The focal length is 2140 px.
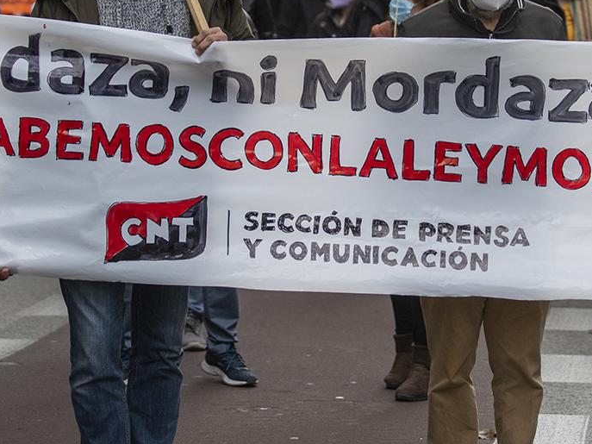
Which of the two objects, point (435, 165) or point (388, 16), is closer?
point (435, 165)

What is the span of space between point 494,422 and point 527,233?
148 centimetres

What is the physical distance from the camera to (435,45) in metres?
6.51

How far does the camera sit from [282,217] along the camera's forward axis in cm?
657

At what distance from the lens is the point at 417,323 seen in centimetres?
855

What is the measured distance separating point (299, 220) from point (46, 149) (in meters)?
0.81

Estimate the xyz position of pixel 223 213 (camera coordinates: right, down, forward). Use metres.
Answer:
(-0.22, -0.03, 6.57)

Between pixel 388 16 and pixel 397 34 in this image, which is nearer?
pixel 397 34

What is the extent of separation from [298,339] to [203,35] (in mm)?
3708

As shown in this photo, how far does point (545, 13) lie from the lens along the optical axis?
6590 millimetres

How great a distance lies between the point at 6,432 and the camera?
25.5ft

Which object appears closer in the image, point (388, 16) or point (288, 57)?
point (288, 57)

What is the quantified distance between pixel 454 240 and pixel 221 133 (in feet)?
2.57

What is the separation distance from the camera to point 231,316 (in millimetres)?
8820

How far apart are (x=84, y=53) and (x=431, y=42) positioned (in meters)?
1.06

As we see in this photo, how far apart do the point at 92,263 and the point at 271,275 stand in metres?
0.55

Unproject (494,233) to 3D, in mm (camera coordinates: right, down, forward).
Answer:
(602, 34, 6509)

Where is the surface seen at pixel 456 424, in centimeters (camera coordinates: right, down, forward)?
(48, 60, 643)

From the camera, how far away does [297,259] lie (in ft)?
21.6

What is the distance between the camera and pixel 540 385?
20.9 feet

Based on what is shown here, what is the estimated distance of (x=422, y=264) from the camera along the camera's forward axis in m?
6.50
